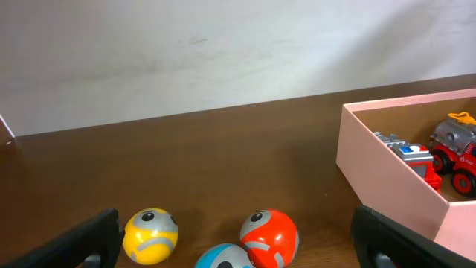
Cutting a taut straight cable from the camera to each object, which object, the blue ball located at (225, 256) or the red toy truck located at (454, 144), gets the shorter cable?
the blue ball
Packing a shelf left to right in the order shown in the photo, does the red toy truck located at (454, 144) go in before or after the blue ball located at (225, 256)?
after
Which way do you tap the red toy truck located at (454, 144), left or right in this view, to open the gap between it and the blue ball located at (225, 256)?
right
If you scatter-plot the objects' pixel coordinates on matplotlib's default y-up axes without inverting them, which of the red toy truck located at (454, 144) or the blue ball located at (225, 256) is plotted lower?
the red toy truck
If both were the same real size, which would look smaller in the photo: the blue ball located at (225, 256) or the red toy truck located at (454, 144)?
the red toy truck
